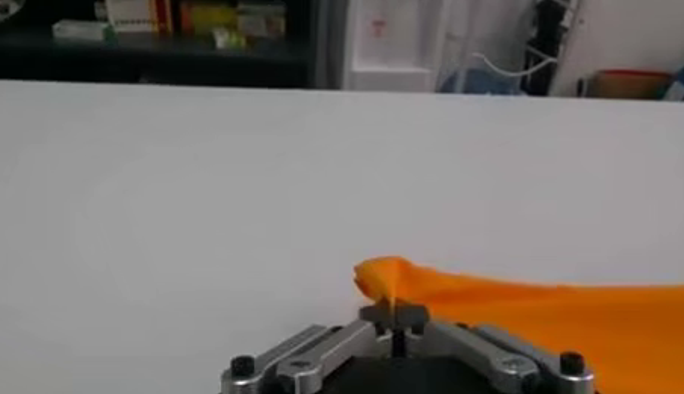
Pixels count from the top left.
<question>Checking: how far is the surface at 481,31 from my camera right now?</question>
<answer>About 1.830m.</answer>
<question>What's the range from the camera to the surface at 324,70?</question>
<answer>Roughly 1.640m from the viewpoint.</answer>
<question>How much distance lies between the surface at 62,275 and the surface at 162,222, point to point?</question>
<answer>Best guess: 0.060m.</answer>
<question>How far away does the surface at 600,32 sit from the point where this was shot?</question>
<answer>1.892m from the camera.</answer>
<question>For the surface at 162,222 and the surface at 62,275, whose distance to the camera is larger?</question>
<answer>The surface at 162,222 is further away.</answer>
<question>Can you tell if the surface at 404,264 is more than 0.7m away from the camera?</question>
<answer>no</answer>
